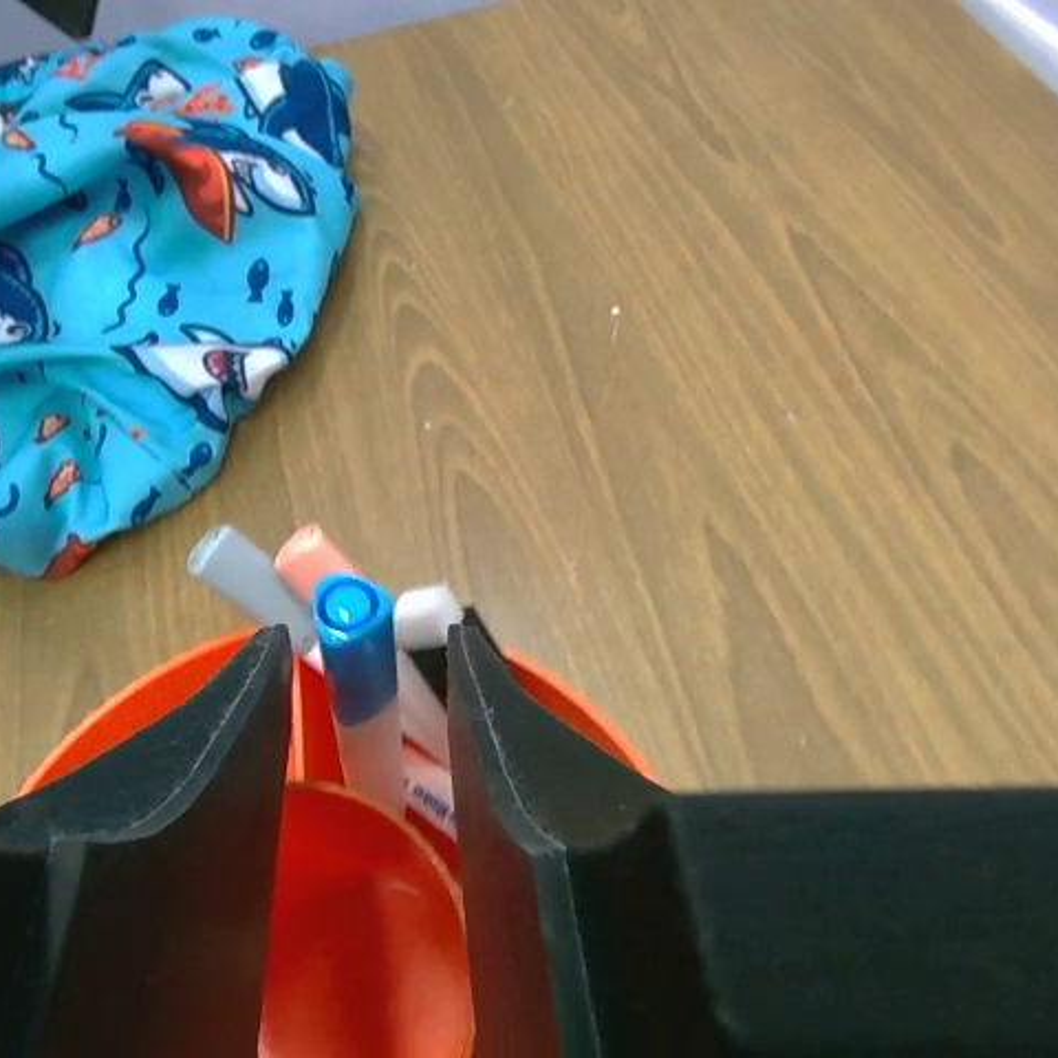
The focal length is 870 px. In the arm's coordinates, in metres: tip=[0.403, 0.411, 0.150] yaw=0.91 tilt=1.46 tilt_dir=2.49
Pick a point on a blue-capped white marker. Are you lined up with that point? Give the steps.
Blue-capped white marker: at (355, 640)
Going straight down, the gripper lands at: (367, 648)
Offset right in the image ≈ 0.001 m
Offset up in the image ≈ -0.007 m
Image right, in the arm's axes = (cos(yaw), sin(yaw)) = (cos(0.91), sin(0.91)) = (0.614, 0.790)
Image up, in the arm's axes = (-sin(yaw), cos(yaw)) = (-0.790, 0.614)
Move = offset right × image right + offset up × image up = 0.001 × (0.614, 0.790) + (-0.007) × (-0.790, 0.614) = (0.006, -0.004) m
Target = tip + move = (0.403, 0.411) + (0.006, -0.004) = (0.409, 0.407) m
Distance to move = √(0.006² + (-0.004)²) = 0.007 m
Lined up (within 0.02 m)? 0.007 < 0.02, so yes
